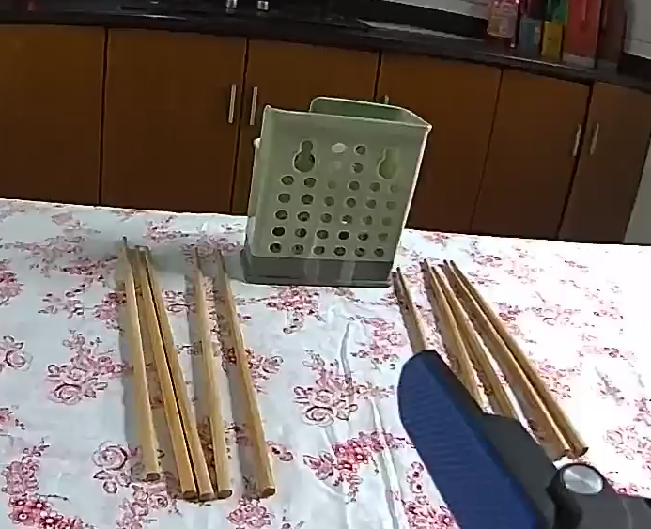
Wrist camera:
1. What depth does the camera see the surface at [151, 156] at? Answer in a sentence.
In camera coordinates, the surface at [151, 156] has a depth of 1.51 m.
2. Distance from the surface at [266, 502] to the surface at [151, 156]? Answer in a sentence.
The distance of the surface at [151, 156] from the surface at [266, 502] is about 1.38 m.
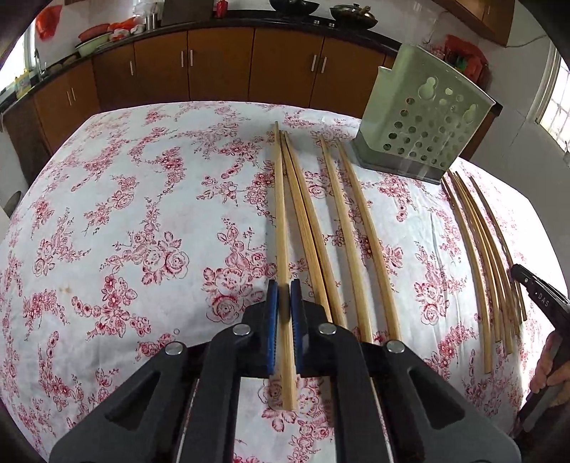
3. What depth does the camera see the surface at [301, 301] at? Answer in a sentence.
In camera coordinates, the surface at [301, 301] has a depth of 0.10 m.
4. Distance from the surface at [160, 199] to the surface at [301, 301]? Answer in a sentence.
The distance of the surface at [301, 301] from the surface at [160, 199] is about 0.13 m.
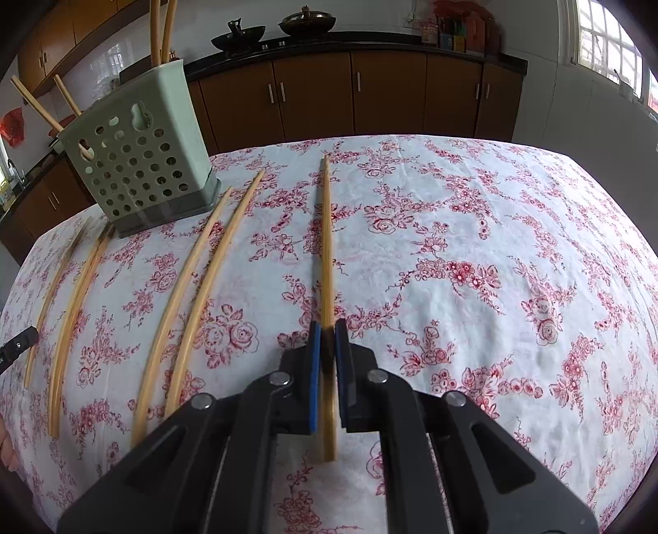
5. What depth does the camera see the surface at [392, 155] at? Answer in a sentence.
In camera coordinates, the surface at [392, 155] has a depth of 0.26 m.
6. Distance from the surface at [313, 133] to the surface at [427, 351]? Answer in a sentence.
The distance of the surface at [427, 351] from the surface at [313, 133] is about 1.33 m.
